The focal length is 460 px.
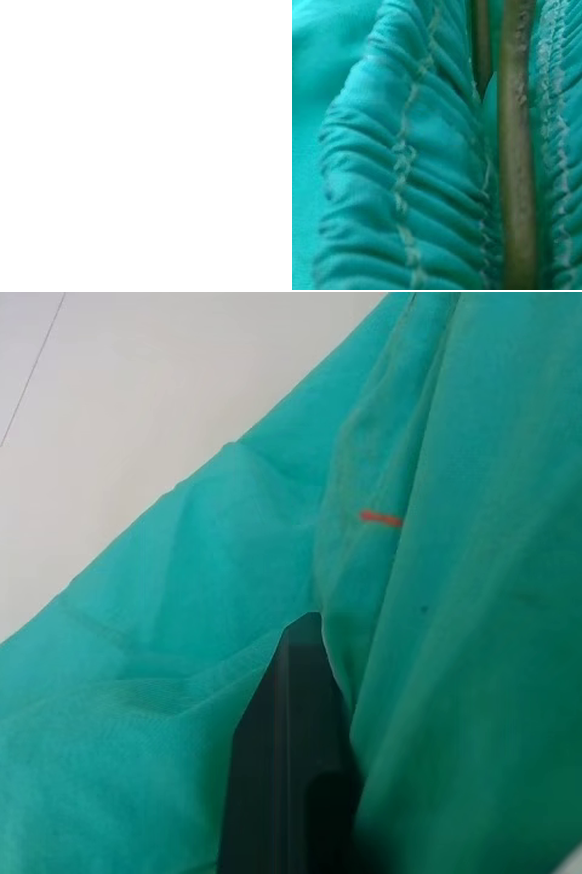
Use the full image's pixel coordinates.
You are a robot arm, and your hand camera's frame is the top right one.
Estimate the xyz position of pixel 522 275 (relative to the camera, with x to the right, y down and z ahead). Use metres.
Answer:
(0.015, 0.022, 0.078)

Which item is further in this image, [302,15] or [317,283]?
[302,15]

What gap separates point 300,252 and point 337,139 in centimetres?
5.9

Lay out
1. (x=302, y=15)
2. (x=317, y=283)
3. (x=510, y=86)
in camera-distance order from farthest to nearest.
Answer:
(x=302, y=15) > (x=510, y=86) > (x=317, y=283)

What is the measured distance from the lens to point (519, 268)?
0.08 m

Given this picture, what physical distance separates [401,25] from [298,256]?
0.237 ft

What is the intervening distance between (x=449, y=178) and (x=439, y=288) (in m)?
0.02

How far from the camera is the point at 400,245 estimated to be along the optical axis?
7.1cm

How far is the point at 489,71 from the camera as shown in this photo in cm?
9.9

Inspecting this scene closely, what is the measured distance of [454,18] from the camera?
0.283ft

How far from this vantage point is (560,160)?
0.08 m

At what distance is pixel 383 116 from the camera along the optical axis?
7.6 centimetres

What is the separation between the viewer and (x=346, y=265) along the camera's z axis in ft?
0.22

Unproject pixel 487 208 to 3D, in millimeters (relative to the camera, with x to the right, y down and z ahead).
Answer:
(9, 12, 83)

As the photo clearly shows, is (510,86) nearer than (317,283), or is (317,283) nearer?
(317,283)

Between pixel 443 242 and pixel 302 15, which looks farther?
pixel 302 15

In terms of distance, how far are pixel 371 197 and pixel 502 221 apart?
0.03 metres

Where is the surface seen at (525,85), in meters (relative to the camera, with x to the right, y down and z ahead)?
(0.017, -0.012, 0.088)

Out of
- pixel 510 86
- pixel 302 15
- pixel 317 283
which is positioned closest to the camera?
pixel 317 283

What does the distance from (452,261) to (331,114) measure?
0.03 meters

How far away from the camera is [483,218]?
8.2cm

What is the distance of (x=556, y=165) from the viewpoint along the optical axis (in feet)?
0.27
